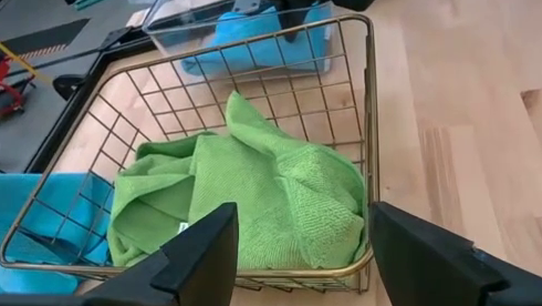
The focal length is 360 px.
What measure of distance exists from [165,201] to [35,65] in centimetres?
372.0

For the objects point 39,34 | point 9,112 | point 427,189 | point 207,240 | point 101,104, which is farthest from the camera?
point 39,34

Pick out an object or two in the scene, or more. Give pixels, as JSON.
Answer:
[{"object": "wire basket", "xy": [357, 103]}]

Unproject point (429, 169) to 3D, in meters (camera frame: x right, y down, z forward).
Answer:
(0.143, 0.015, 0.323)

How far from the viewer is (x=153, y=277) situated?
0.06 m

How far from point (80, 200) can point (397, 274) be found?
40.5 cm

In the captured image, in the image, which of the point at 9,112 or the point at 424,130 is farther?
the point at 9,112

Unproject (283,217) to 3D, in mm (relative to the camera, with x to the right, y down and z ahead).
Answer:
(10, 51, 280)

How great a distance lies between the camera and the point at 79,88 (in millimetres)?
646

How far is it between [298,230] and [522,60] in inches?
12.10

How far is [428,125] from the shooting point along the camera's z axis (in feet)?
1.16

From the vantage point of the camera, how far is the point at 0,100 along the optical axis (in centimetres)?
289.8

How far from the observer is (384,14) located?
0.49 metres

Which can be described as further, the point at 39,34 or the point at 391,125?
the point at 39,34

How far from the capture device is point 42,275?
371mm

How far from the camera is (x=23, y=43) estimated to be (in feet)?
12.53

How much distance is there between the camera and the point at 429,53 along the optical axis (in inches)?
16.29

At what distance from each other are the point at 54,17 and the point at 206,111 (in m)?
4.49
